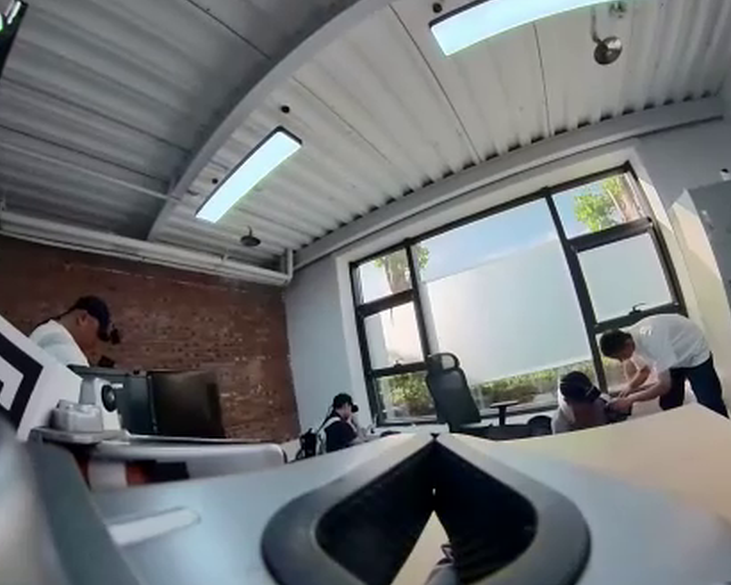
> Let me know the depth of the point at (238, 90). Tell me briefly.
4.9 feet, roughly.
> Along the viewing direction, how far away is the point at (564, 313)? Tell me briefly.
Close to 6.6 feet.
> how far is the point at (238, 90) from the point at (566, 157) in real life
Tell me briefly.
Around 8.7 feet, point to point.
